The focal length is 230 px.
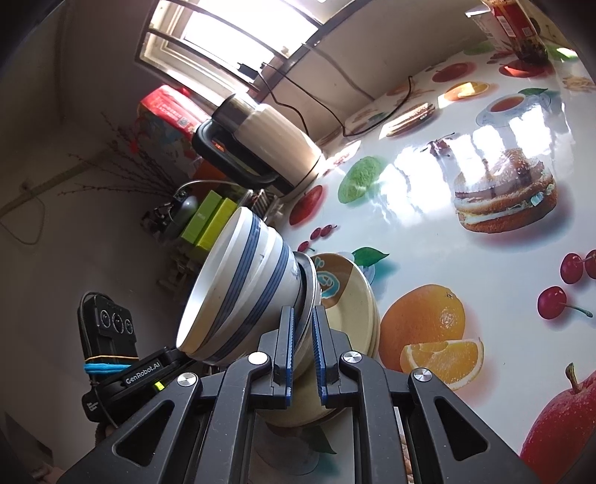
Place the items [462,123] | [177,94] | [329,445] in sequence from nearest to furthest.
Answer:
[329,445]
[462,123]
[177,94]

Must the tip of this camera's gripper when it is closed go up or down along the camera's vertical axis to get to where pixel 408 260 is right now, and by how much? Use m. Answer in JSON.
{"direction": "up", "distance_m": 0.031}

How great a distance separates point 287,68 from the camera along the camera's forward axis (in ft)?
1.50

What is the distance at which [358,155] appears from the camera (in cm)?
33.2

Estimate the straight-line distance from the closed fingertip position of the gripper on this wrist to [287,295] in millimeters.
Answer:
14

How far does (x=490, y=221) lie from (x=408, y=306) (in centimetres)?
8.7

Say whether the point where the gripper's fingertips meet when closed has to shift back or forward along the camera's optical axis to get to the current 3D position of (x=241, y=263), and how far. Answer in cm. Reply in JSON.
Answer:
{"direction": "back", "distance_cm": 1.8}

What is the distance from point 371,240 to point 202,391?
19.0 centimetres

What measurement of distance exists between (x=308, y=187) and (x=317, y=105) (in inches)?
11.60

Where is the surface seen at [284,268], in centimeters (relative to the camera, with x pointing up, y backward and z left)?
(-0.9, -13.2, 0.8)

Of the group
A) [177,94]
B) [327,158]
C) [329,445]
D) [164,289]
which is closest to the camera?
[329,445]

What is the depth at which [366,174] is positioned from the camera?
0.925 ft

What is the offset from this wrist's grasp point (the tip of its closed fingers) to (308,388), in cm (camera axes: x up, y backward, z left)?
(-5.3, -0.4, -0.6)

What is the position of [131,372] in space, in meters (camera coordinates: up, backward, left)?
(-0.087, -0.117, 0.121)

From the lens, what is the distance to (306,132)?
0.57 m

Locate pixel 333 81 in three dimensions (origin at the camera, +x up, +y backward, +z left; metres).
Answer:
(0.435, -0.457, -0.090)

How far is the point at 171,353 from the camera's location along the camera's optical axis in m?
0.15

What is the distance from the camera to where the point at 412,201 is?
0.19m

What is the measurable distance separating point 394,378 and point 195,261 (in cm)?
80.2

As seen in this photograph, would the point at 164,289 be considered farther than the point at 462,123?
Yes

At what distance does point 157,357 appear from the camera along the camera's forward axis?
135 millimetres

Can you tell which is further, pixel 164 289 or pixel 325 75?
pixel 164 289

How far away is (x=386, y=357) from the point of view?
135 mm

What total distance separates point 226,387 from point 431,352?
0.383 feet

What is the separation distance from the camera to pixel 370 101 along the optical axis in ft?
1.54

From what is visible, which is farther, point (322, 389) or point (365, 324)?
point (365, 324)

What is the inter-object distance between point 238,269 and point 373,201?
185mm
